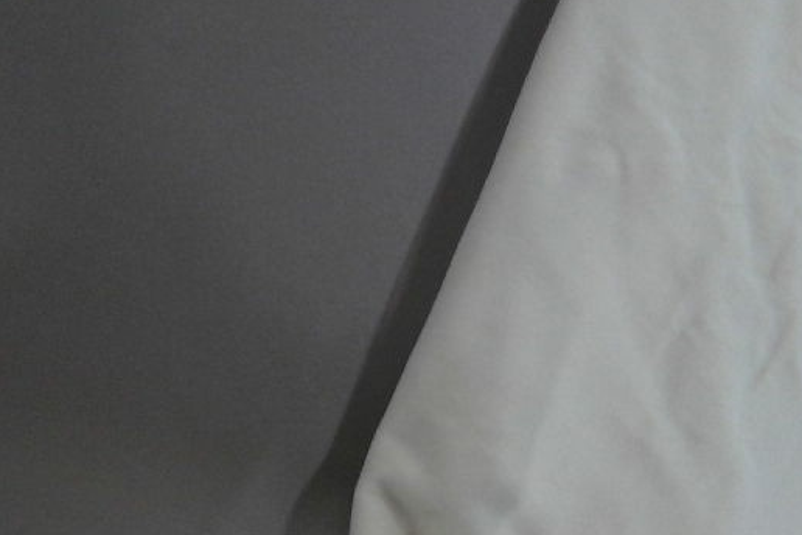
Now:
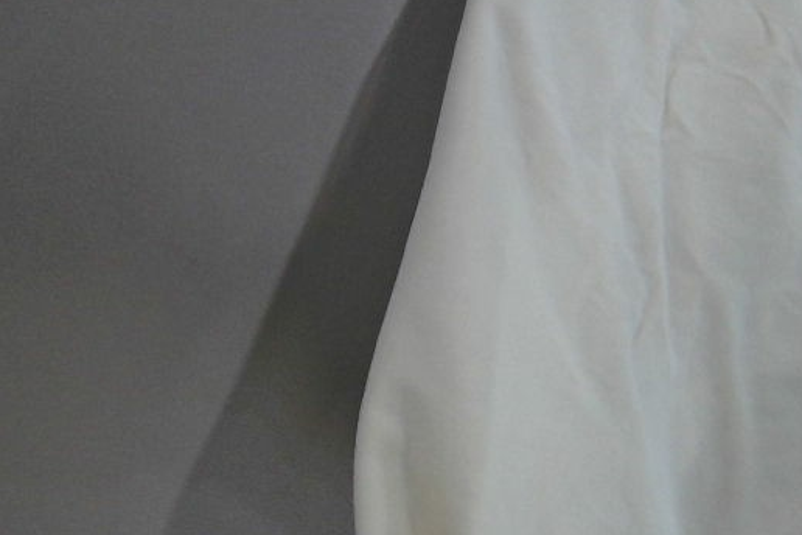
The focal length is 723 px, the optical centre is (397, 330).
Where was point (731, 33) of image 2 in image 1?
out of view
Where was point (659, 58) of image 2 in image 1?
out of view
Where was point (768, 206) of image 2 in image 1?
out of view
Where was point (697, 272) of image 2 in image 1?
out of view
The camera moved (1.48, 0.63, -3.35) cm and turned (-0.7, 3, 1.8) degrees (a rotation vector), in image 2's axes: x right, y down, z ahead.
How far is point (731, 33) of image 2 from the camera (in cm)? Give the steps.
In image 1: out of view, so can't triangulate
Depth by eye ≈ 25.1 cm
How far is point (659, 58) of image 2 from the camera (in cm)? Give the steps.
In image 1: out of view, so can't triangulate
Depth by eye ≈ 24.3 cm
